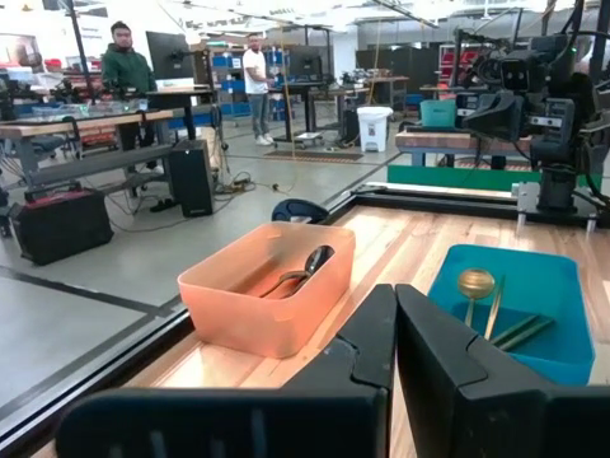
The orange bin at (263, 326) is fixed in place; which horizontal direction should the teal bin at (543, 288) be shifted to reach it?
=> Left.
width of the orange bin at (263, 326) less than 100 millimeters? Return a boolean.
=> False
